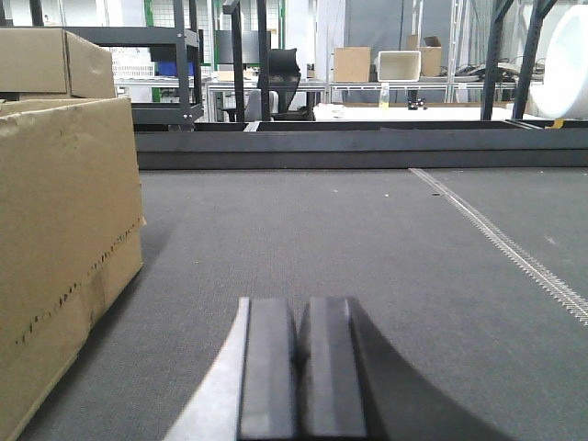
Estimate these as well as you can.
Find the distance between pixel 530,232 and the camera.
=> 0.636 m.
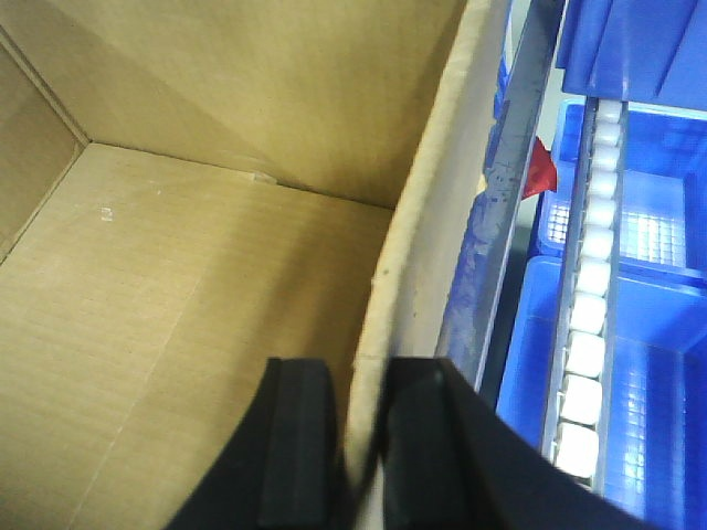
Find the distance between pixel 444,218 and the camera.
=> 0.158 m.
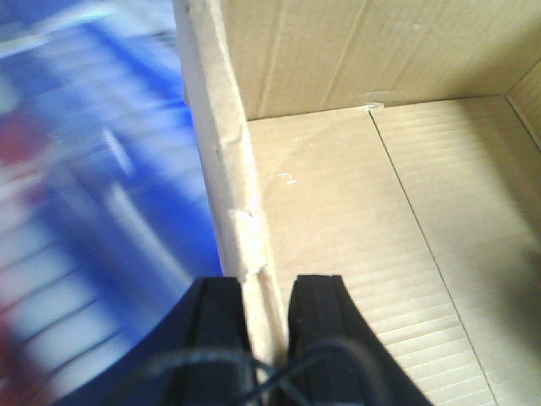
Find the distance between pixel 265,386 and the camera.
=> 0.077 m.
